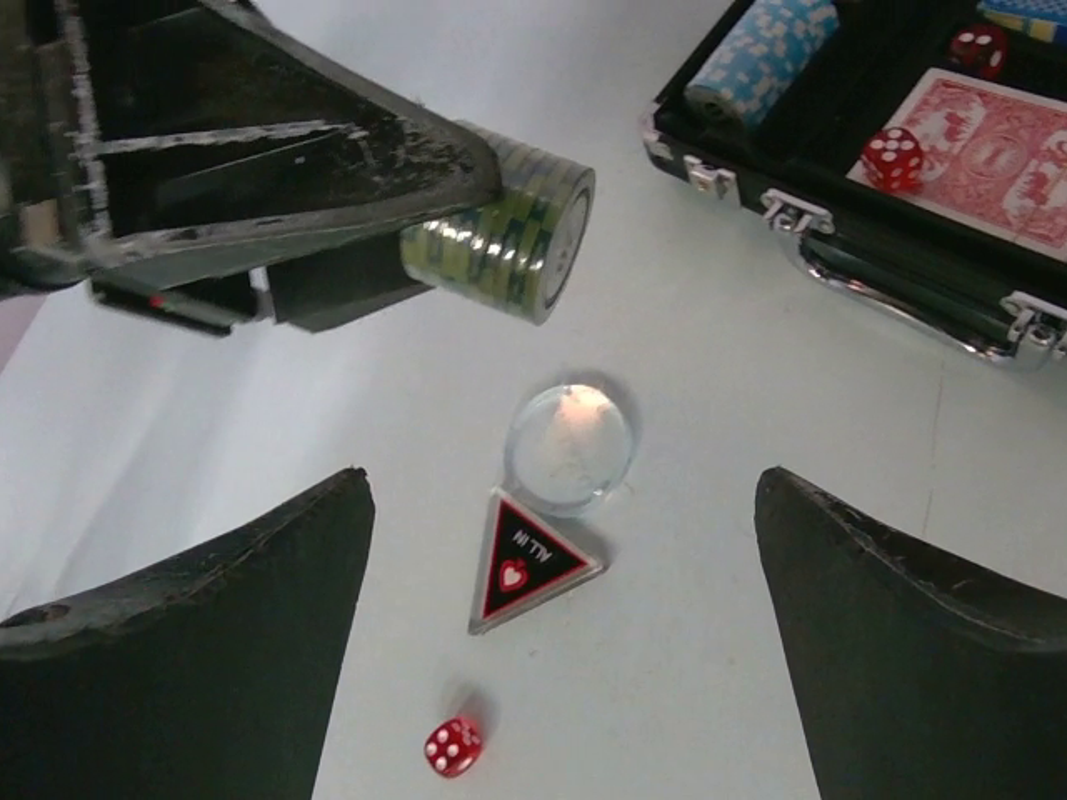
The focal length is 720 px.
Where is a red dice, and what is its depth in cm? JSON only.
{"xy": [892, 157], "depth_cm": 27.9}
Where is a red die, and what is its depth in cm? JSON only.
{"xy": [981, 42], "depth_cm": 30.1}
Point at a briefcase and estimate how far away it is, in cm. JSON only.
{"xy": [1016, 300], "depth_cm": 25.0}
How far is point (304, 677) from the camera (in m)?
0.112
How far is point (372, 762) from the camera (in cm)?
33.0
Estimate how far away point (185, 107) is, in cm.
15.4
